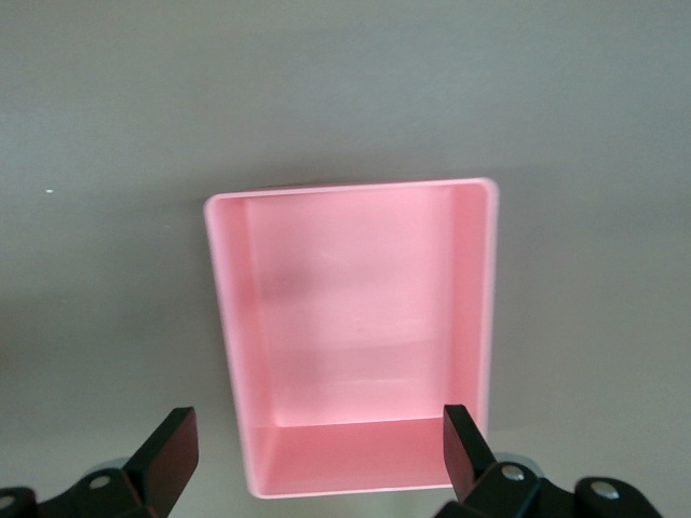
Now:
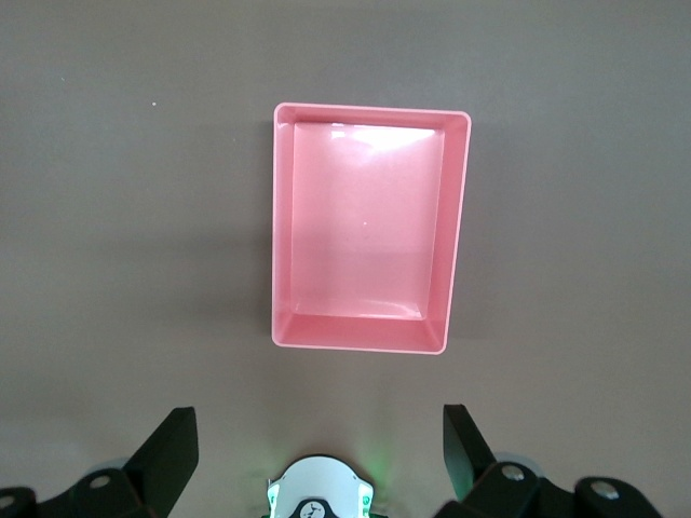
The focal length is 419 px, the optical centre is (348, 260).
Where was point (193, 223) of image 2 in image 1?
[133, 338]
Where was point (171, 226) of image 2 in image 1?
[104, 343]
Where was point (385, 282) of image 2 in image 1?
[392, 378]
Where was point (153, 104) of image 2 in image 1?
[49, 191]
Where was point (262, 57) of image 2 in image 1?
[186, 114]
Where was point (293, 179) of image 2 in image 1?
[253, 269]
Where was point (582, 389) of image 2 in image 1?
[649, 470]
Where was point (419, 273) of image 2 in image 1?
[434, 364]
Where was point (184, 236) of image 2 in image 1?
[123, 354]
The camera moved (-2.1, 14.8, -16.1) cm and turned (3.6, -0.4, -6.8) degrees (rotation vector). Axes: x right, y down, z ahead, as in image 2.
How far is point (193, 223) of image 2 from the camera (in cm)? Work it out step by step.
Same point in image 1: (133, 338)
Lens distortion: small
With the camera's turn undone = (133, 338) rotated by (-3.6, 0.4, 6.8) degrees = (125, 339)
Disparity in y = 339 - 223 = 116 px
Pixels from centre = 339 - 260 = 79 px
Depth = (focal length · move down - pixels from centre · move ahead) / disparity = (419 · 14.8 - 79 · (-16.1)) / 116 = (6201.2 - (-1271.9)) / 116 = 7473.1 / 116 = 64.4 cm
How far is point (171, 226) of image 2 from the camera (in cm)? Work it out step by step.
Same point in image 1: (104, 343)
Lens distortion: small
With the camera's turn undone = (104, 343) rotated by (-3.6, 0.4, 6.8) degrees = (95, 341)
Disparity in y = 341 - 226 = 115 px
Pixels from centre = 341 - 260 = 81 px
Depth = (focal length · move down - pixels from centre · move ahead) / disparity = (419 · 14.8 - 81 · (-16.1)) / 115 = (6201.2 - (-1304.1)) / 115 = 7505.3 / 115 = 65.3 cm
